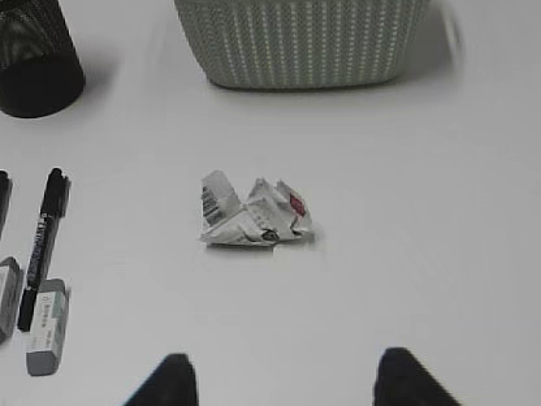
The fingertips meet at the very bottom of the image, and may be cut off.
sideways and up-down fingertip shift to the basket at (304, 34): Right by 0.8 inches, then up by 1.4 inches
side offset from the jaws to the waste paper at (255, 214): Left by 0.6 inches
jaw tips to the waste paper forward along the tool axis: 11.5 inches
the basket distance along gripper axis: 15.3 inches
